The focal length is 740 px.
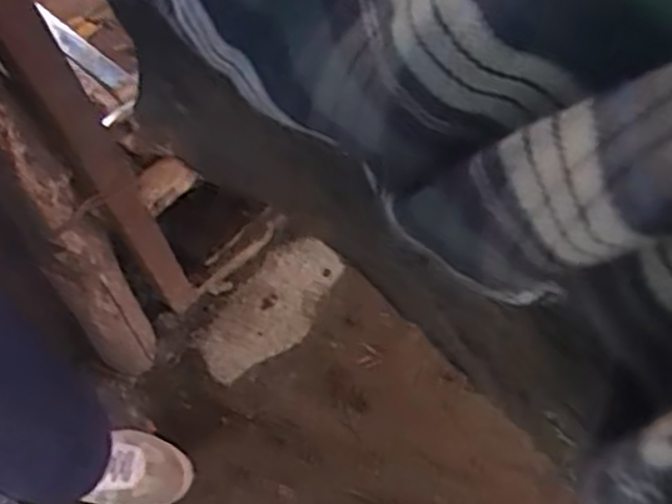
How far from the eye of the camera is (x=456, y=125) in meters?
0.09

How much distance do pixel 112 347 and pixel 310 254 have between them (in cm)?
36.5

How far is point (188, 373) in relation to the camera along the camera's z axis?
1.19 meters

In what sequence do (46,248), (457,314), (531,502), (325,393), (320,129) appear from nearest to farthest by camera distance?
(320,129) < (457,314) < (46,248) < (531,502) < (325,393)

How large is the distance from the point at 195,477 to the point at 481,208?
43.63 inches

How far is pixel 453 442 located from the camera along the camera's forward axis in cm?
114.6

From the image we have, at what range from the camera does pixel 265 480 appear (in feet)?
3.68

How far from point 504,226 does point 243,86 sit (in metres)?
0.07

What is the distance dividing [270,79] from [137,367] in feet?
3.62

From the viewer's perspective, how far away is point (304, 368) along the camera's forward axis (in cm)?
120.7

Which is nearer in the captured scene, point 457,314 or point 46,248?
point 457,314

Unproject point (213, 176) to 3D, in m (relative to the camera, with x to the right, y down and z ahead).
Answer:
(-0.030, -0.018, 0.187)

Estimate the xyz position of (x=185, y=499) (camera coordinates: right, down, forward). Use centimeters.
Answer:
(-22.1, 36.8, 109.8)

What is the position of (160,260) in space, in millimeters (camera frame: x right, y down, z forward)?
(-235, 13, 1026)

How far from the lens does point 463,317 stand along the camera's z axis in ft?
0.49

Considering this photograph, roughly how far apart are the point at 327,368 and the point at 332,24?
44.26 inches

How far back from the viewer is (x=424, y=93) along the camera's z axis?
0.283 feet

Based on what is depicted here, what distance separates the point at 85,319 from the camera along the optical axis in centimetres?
100.8

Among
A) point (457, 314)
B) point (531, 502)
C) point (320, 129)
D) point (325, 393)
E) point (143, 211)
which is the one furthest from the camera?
point (325, 393)

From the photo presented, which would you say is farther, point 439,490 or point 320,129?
point 439,490

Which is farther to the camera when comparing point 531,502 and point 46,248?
point 531,502

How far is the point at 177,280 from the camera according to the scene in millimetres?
1095

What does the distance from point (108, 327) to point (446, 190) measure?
1.00 m
